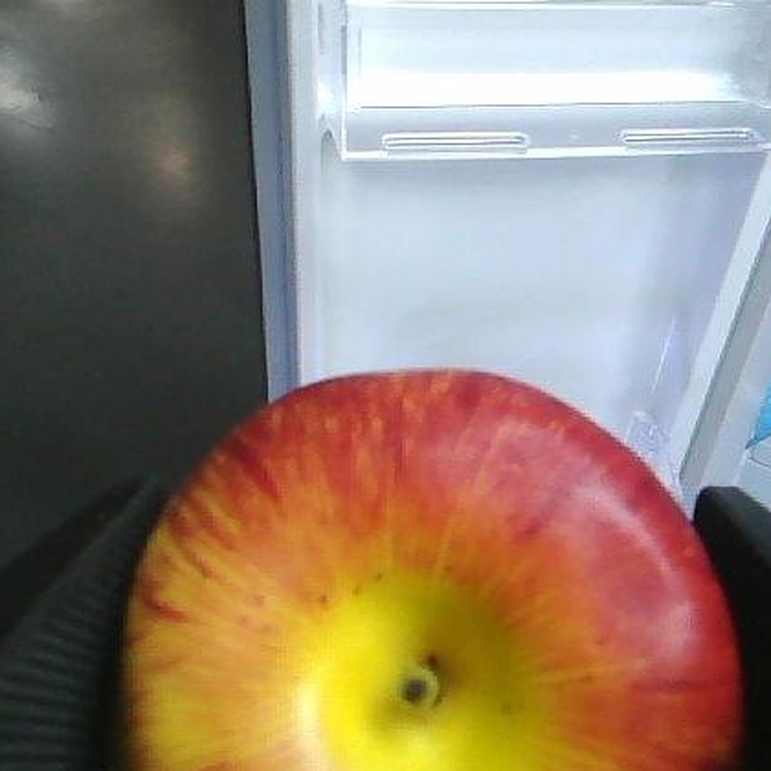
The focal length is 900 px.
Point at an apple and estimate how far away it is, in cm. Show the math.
Location: (428, 592)
Opposite edges: (136, 581), (716, 581)
Size in pixels = 716 - 136 = 580 px
Real size ≈ 5.9 cm
Distance from the camera = focal length · real size / size in pixels = 900 · 5.9 / 580 = 9.2 cm
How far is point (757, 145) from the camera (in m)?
0.521
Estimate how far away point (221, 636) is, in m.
0.088
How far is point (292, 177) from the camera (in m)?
0.531
